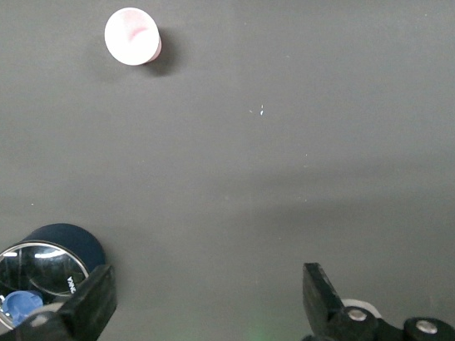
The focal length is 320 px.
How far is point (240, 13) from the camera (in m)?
0.53
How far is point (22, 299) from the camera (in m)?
0.53
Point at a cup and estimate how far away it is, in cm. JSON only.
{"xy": [132, 39], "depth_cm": 52.0}
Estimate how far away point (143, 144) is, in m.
0.57
